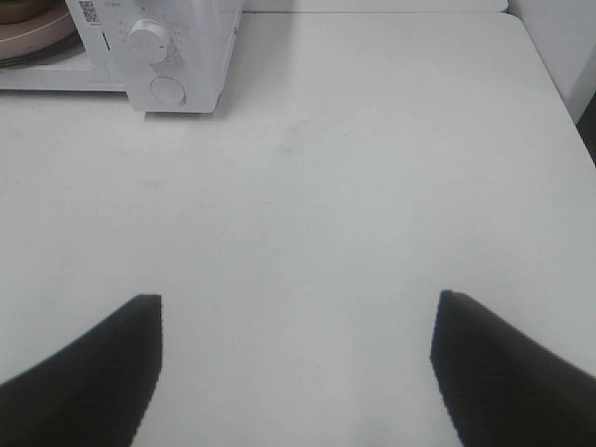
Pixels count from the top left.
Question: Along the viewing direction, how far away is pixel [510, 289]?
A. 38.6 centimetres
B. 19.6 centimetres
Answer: A

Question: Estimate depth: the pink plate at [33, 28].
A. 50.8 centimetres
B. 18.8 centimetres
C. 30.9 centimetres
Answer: A

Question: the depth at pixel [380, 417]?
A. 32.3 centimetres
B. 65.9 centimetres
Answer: A

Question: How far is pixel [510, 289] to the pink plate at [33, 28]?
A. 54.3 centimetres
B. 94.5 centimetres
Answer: A

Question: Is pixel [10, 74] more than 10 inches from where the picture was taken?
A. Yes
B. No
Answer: A

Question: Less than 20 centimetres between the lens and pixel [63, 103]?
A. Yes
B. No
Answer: B

